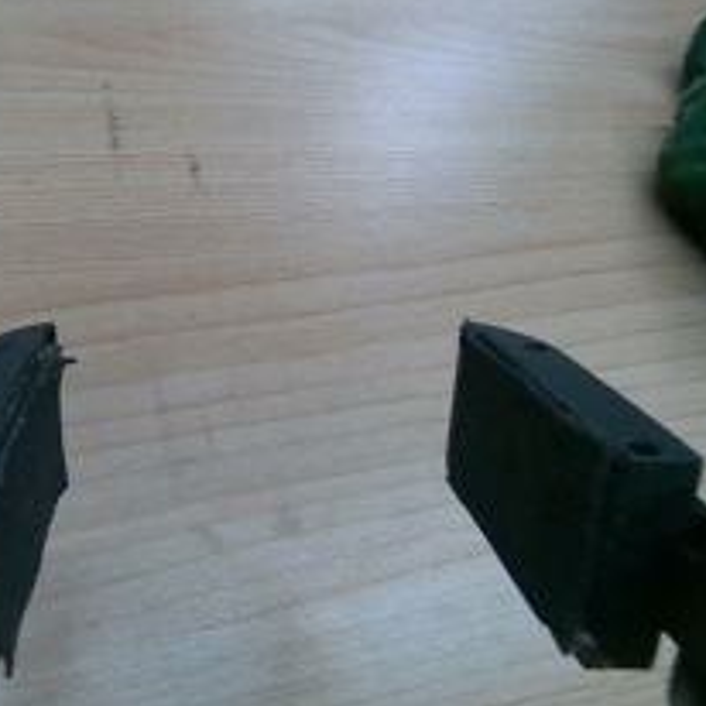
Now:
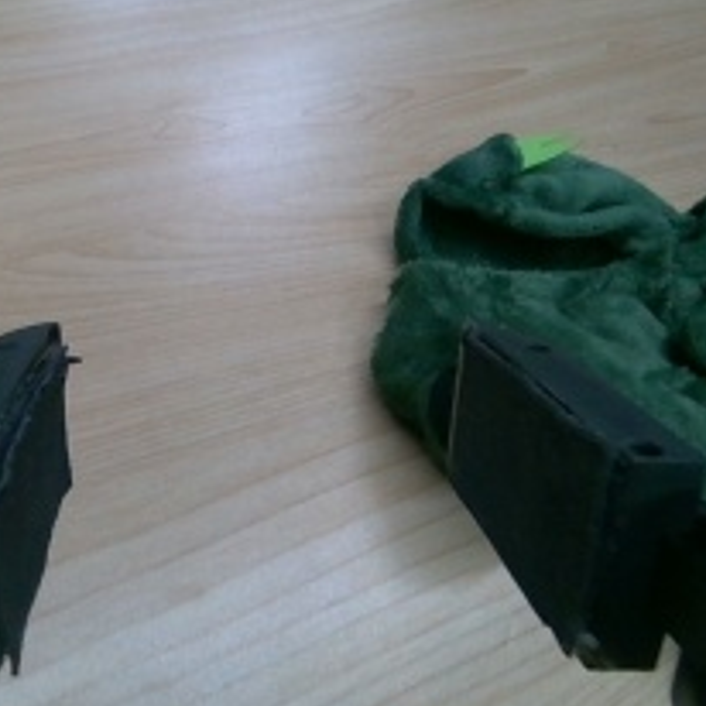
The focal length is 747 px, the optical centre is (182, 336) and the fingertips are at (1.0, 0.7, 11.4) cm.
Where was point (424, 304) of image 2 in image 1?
out of view
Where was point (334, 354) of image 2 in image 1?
[608, 159]
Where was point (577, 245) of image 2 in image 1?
out of view
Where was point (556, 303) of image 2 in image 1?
out of view
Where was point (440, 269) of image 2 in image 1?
out of view
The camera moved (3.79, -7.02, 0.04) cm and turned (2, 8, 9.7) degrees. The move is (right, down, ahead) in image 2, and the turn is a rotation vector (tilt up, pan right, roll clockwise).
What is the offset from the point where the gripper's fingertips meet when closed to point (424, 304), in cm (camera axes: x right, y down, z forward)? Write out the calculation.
Same point in image 1: out of view, so can't triangulate
Depth: about 23.5 cm
Right of the camera = (x - centre x) * depth / focal length = (424 - 182) * 23.5 / 747 = 7.6 cm
Down from the camera = (y - centre y) * depth / focal length = (304 - 336) * 23.5 / 747 = -1.0 cm
From the fingertips = (right, down, depth) - fingertips = (7.6, -1.0, 23.5) - (1.0, 0.7, 11.4) = (6.6, -1.7, 12.1) cm
Between the fingers? no
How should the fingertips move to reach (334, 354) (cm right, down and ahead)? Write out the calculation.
Same point in image 1: (608, 159)
Lens distortion: small
Corrected for the turn = (608, 159) rotated by (-2, -8, -9.7) degrees = (446, 141)
Disparity in y = 141 - 354 = -213 px
Pixels from centre = 141 - 336 = -195 px
Depth = (focal length * move down - pixels from centre * move ahead) / disparity = (747 * (-7.02) - (-195) * 0.04) / (-213) = (-5243.94 - (-7.8)) / (-213) = -5236.14 / (-213) = 24.6 cm
Right of the camera = (x - centre x) * depth / focal length = (334 - 182) * 24.6 / 747 = 5.0 cm
Down from the camera = (y - centre y) * depth / focal length = (354 - 336) * 24.6 / 747 = 0.6 cm
From the fingertips = (right, down, depth) - fingertips = (5.0, 0.6, 24.6) - (1.0, 0.7, 11.4) = (4.0, -0.1, 13.2) cm
Between the fingers? no
